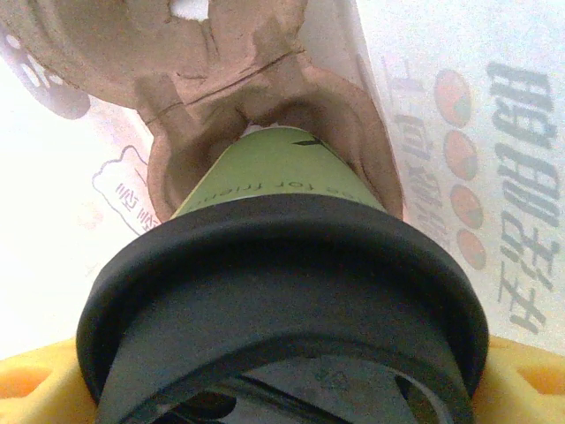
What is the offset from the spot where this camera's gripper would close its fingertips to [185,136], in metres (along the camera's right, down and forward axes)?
(-0.043, -0.070, 0.060)

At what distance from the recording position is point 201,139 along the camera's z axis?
0.15 m

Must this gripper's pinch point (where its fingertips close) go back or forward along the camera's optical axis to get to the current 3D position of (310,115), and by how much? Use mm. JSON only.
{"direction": "forward", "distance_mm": 61}

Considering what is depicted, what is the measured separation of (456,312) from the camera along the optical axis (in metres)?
0.07

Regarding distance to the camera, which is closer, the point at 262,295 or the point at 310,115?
the point at 262,295

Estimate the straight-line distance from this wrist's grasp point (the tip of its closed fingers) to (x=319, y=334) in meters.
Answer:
0.05

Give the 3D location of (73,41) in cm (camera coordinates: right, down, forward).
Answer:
(-8.2, -6.9, 13.5)

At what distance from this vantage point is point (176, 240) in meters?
0.06

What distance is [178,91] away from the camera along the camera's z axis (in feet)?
0.47

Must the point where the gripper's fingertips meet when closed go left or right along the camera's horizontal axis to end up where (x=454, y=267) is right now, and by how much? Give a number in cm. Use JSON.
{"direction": "right", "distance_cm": 3.1}

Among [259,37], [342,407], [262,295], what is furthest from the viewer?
[259,37]

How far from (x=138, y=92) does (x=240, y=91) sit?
0.04m

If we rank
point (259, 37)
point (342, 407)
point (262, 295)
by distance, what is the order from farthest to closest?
point (259, 37) → point (342, 407) → point (262, 295)

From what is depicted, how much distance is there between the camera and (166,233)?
0.06 metres

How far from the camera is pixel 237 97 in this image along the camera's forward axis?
5.69 inches

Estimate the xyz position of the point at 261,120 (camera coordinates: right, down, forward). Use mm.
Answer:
(-9, -42, 153)

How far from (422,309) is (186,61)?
136 millimetres

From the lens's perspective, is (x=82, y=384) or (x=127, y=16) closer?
(x=82, y=384)

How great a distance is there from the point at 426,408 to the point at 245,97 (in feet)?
0.41

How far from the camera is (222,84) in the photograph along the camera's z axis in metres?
0.14

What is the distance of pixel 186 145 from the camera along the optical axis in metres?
0.15

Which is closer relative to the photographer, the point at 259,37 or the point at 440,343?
the point at 440,343

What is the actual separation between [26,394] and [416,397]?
7.8 centimetres

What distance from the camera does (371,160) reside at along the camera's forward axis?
6.15 inches

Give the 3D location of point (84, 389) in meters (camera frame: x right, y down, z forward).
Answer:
(-0.042, 0.037, 0.073)

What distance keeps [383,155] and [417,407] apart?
109 mm
